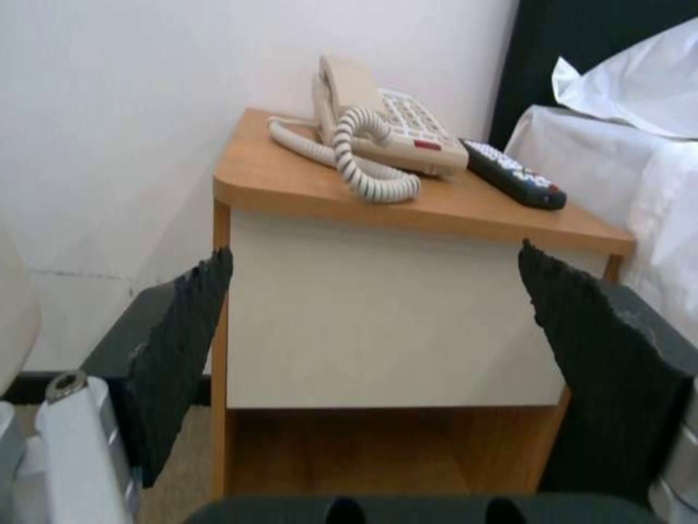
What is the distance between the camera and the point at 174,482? 58.0 cm
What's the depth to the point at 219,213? 26.6 cm
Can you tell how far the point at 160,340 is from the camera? 7.8 cm
